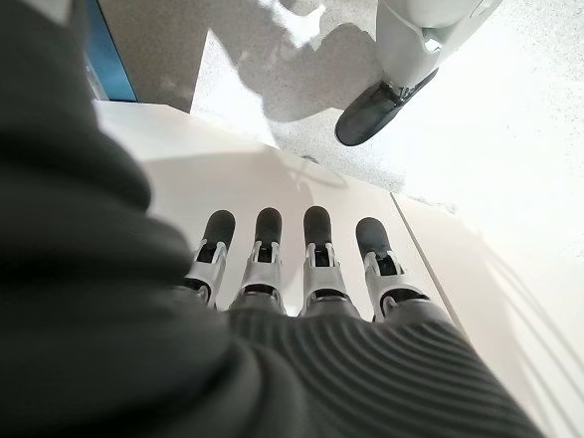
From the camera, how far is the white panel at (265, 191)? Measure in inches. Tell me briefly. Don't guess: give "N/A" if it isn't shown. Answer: Approximately 11.4 in.
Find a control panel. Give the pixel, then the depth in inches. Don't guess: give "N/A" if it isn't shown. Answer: N/A
